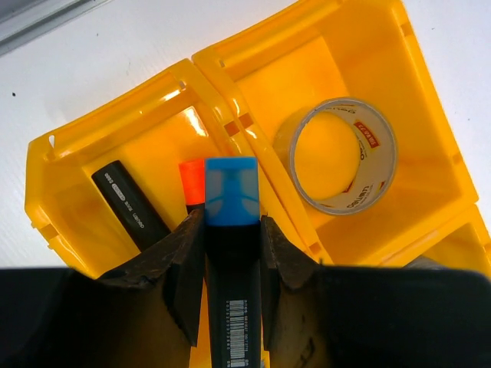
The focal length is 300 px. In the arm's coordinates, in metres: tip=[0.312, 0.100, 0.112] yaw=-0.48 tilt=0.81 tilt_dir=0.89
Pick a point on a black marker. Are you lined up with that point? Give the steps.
Black marker: pixel (132, 207)
Where the gripper would land if lowered vertically: (233, 220)
Gap right in the image ≈ -0.062 m
Gap up in the image ≈ -0.007 m (as if seen from straight overhead; perspective puts the point's pixel above the landing spot)
Image right, in the arm's axes = (cos(yaw), sin(yaw)) = (cos(-0.48), sin(-0.48)) = (0.887, -0.462)
Image up, in the arm's axes = (-sin(yaw), cos(yaw)) = (0.462, 0.887)
Move = gap right × image right + gap up × image up = -0.062 × (0.887, -0.462) + (-0.007) × (0.462, 0.887) = (-0.058, 0.022) m
Goal = tip + move = (0.312, 0.100) + (-0.058, 0.022) = (0.254, 0.122) m
Length of the move = √((-0.058)² + 0.022²) = 0.062 m
Lined up (within 0.02 m)? 0.062 ≥ 0.02, so no
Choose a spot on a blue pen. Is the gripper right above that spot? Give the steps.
Blue pen: pixel (232, 233)
Where the gripper would land if lowered vertically: (233, 220)
Gap right in the image ≈ -0.003 m
Gap up in the image ≈ -0.004 m
Image right, in the arm's axes = (cos(yaw), sin(yaw)) = (cos(-0.48), sin(-0.48)) = (0.887, -0.462)
Image up, in the arm's axes = (-sin(yaw), cos(yaw)) = (0.462, 0.887)
Move = gap right × image right + gap up × image up = -0.003 × (0.887, -0.462) + (-0.004) × (0.462, 0.887) = (-0.005, -0.002) m
Goal = tip + move = (0.312, 0.100) + (-0.005, -0.002) = (0.307, 0.098) m
Length of the move = √((-0.005)² + (-0.002)²) = 0.005 m
Lined up (within 0.02 m)? 0.005 < 0.02, so yes
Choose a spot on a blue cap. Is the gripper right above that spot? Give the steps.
Blue cap: pixel (231, 176)
Where the gripper would land if lowered vertically: (233, 220)
Gap right in the image ≈ -0.003 m
Gap up in the image ≈ 0.022 m
Image right, in the arm's axes = (cos(yaw), sin(yaw)) = (cos(-0.48), sin(-0.48)) = (0.887, -0.462)
Image up, in the arm's axes = (-sin(yaw), cos(yaw)) = (0.462, 0.887)
Move = gap right × image right + gap up × image up = -0.003 × (0.887, -0.462) + 0.022 × (0.462, 0.887) = (0.008, 0.021) m
Goal = tip + move = (0.312, 0.100) + (0.008, 0.021) = (0.320, 0.121) m
Length of the move = √(0.008² + 0.021²) = 0.022 m
Lined up (within 0.02 m)? 0.022 ≥ 0.02, so no
